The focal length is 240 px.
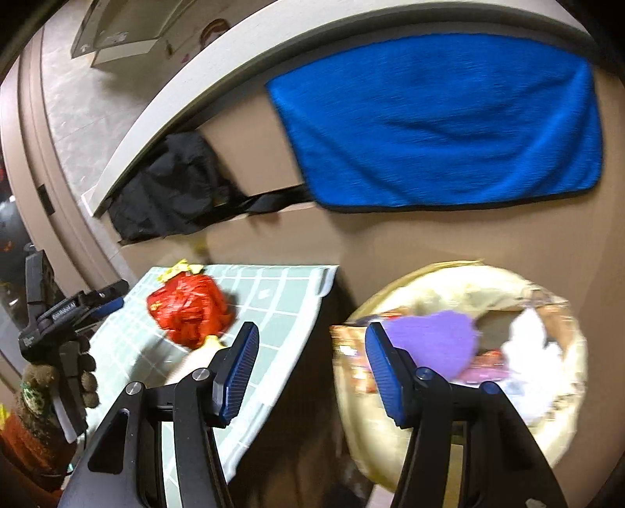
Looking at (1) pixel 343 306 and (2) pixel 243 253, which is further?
(2) pixel 243 253

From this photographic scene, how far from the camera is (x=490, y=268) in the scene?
219 mm

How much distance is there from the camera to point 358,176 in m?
0.23

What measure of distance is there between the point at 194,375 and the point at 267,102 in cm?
26.6

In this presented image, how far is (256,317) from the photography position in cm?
30.8

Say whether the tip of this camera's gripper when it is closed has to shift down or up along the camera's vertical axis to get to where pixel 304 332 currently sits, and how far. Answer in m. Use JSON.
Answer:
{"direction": "down", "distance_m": 0.039}

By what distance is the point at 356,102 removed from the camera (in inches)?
7.15

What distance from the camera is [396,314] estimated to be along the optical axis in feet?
0.73

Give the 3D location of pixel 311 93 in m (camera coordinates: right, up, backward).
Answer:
(0.000, 0.166, -0.191)

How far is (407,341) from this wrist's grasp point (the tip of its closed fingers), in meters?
0.09

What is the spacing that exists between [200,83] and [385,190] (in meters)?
0.25

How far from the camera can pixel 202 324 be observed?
0.29 m

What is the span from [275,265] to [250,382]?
8.03 inches

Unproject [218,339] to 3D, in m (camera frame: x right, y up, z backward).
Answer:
(-0.126, -0.100, -0.296)

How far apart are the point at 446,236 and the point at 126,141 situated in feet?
1.80

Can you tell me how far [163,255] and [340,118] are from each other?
59.0 cm

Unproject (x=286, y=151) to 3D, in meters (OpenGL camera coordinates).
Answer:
(-0.029, 0.132, -0.255)

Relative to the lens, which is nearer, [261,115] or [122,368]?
[261,115]

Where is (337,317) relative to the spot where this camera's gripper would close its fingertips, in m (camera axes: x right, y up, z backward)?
(0.035, -0.037, -0.196)

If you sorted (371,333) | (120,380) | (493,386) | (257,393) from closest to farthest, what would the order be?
1. (493,386)
2. (371,333)
3. (257,393)
4. (120,380)

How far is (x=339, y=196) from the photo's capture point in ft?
0.82

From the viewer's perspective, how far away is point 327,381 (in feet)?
0.96

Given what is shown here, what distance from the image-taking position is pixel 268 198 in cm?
30.9

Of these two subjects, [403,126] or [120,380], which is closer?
[403,126]

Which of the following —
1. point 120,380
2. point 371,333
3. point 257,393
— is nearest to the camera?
point 371,333

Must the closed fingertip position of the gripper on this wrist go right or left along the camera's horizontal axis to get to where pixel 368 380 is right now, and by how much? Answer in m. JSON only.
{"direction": "right", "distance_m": 0.045}

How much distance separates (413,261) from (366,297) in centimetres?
9.9
